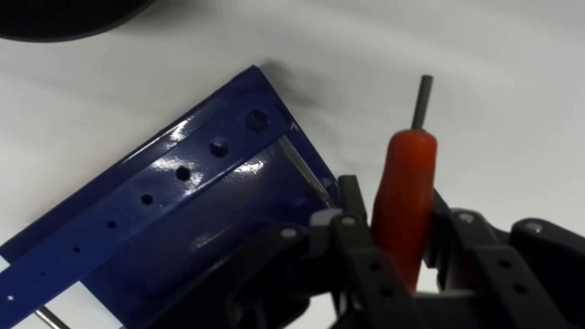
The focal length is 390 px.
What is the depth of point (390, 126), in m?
0.285
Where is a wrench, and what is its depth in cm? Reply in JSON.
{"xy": [407, 181], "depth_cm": 14.0}
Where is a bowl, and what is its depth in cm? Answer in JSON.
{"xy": [59, 33], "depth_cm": 20.4}
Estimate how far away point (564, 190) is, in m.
0.305
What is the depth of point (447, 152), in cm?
29.2
